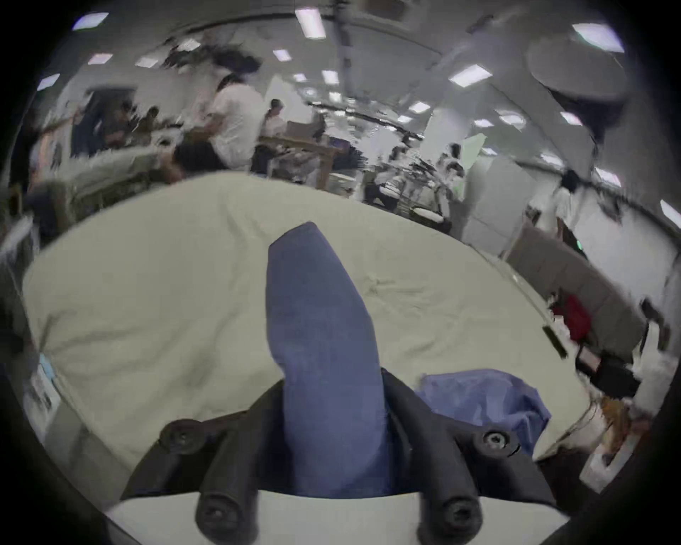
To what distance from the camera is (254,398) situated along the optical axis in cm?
16.8

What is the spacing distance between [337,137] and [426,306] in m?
8.297

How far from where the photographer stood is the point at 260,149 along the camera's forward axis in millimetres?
2128

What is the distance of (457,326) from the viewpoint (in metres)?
0.366

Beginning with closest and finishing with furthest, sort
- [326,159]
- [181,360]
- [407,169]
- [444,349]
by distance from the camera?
[181,360]
[444,349]
[326,159]
[407,169]

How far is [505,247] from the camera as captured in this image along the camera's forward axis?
2.793m

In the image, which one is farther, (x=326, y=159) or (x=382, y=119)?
(x=382, y=119)

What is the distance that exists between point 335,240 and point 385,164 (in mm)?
3648

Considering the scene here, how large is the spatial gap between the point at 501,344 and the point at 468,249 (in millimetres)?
809

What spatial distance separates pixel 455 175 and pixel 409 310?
9.996 feet

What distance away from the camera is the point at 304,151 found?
7.514 feet

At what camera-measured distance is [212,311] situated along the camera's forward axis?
9.38 inches

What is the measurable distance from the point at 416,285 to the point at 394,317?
15.4 centimetres

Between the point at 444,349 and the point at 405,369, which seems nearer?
the point at 405,369

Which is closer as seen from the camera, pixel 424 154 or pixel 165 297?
pixel 165 297

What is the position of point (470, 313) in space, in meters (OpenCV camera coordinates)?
(0.316, 0.099, 0.424)

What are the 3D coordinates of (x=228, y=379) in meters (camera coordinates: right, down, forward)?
(-0.120, 0.114, 0.175)

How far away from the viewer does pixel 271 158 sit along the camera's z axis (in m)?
2.246

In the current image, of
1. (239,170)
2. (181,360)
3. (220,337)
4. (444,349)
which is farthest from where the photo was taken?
(239,170)

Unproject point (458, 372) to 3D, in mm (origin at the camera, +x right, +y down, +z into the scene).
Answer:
(180, 153, 252)

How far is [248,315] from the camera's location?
255 millimetres

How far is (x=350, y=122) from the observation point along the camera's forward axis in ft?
21.010

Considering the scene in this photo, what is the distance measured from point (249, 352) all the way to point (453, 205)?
4.133 meters
